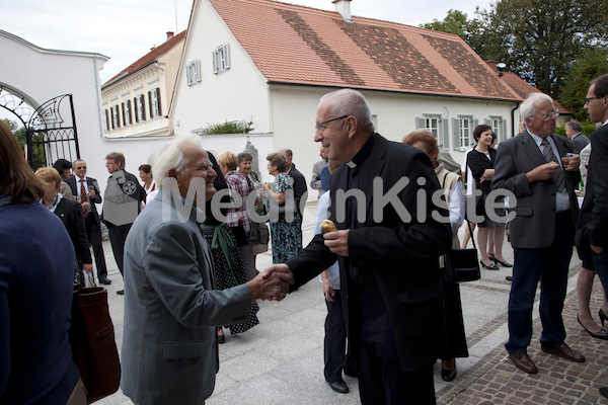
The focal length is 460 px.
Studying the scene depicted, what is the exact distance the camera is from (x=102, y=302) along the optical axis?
2150 mm

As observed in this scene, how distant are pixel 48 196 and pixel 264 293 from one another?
404cm

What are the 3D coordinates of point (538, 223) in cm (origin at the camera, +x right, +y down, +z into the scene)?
(191, 17, 373)

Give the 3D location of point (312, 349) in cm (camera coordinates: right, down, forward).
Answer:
(8, 144, 446)

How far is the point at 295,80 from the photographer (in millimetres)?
18281

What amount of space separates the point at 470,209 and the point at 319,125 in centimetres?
555

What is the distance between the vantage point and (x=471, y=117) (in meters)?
25.7

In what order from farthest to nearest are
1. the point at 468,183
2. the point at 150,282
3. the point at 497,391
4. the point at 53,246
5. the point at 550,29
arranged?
1. the point at 550,29
2. the point at 468,183
3. the point at 497,391
4. the point at 150,282
5. the point at 53,246

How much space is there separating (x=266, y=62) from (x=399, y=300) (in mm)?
17696

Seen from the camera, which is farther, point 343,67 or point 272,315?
point 343,67

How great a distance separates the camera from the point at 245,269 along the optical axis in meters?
5.56

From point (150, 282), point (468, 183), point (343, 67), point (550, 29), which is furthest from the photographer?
point (550, 29)

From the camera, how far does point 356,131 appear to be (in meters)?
2.28

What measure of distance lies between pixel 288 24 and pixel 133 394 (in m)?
21.7

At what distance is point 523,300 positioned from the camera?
3.78 metres

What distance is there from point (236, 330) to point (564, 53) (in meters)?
43.2

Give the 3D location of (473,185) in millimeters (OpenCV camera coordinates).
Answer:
(2676, -264, 7211)

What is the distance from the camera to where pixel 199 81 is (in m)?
22.6

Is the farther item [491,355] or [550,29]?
[550,29]

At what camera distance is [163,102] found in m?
29.2

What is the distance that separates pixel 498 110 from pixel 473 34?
57.8 ft

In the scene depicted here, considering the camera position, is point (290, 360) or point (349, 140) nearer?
point (349, 140)

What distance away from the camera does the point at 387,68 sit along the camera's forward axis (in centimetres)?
2284
